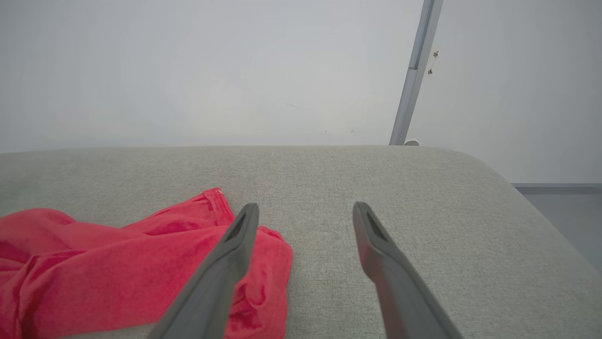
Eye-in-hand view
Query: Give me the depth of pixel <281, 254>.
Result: Relative to the camera, pixel <281, 254> sits at a depth of 19.5 centimeters.
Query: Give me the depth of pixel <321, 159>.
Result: Relative to the camera, pixel <321, 159> sits at a depth of 37.2 centimeters.
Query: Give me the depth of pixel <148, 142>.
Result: Relative to the camera, pixel <148, 142> sits at a depth of 57.0 centimeters.
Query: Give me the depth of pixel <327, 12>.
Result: Relative to the camera, pixel <327, 12> sits at a depth of 44.1 centimeters.
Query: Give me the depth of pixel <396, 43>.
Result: Relative to the camera, pixel <396, 43> sits at a depth of 47.8 centimeters.
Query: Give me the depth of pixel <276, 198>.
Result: Relative to the camera, pixel <276, 198> sits at a depth of 28.7 centimeters.
